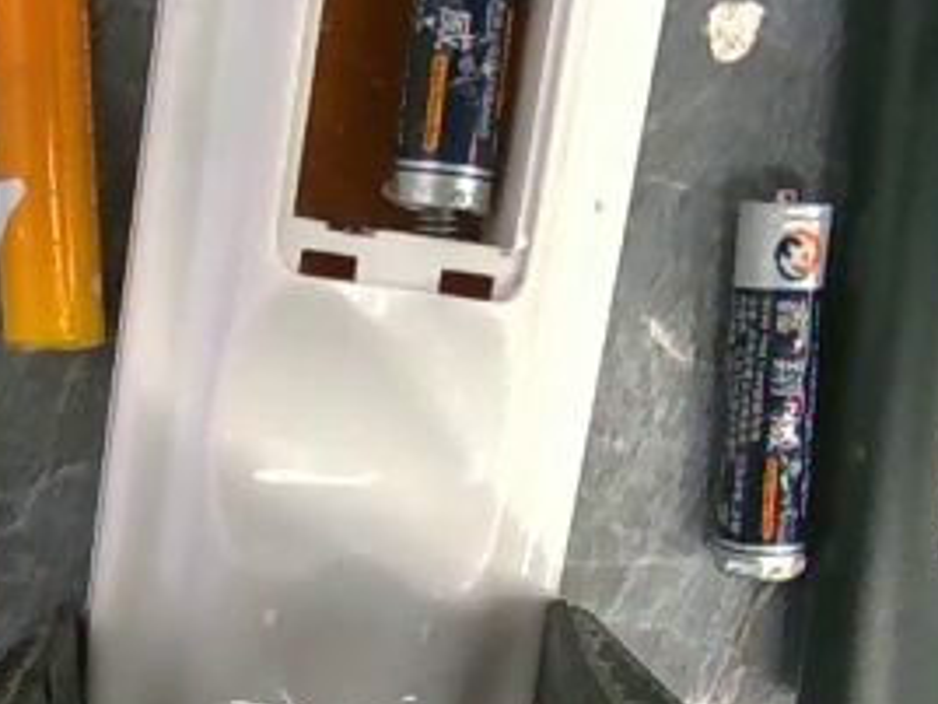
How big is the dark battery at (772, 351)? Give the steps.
Real size ≈ 4.1 cm
Endpoints: (756, 575), (784, 205)
Apparent size = sqrt((784 - 756)^2 + (575 - 205)^2) = 371 px
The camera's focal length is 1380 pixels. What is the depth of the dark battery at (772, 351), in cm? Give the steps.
Distance = focal length * real size / apparent size = 1380 * 4.1 / 371 = 15.3 cm
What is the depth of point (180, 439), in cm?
13.3
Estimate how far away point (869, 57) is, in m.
0.147
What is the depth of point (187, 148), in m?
0.128
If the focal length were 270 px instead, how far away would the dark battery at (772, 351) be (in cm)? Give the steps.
Distance = focal length * real size / apparent size = 270 * 4.1 / 371 = 3.0 cm
